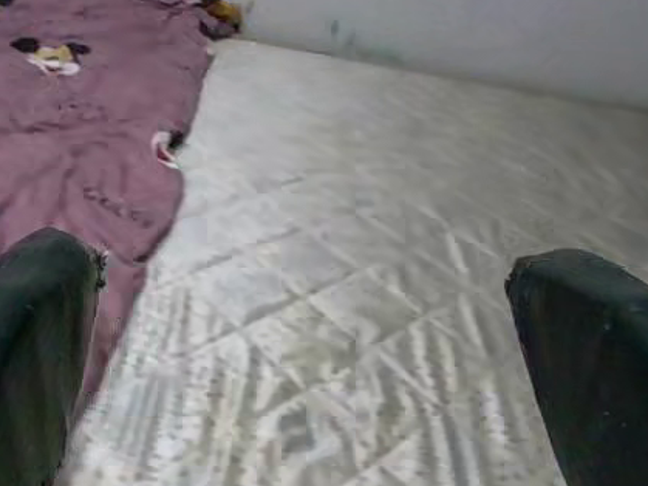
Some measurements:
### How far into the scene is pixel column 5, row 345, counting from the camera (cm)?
6.2

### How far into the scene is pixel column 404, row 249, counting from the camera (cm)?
81.6

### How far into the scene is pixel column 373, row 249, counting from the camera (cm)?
80.2

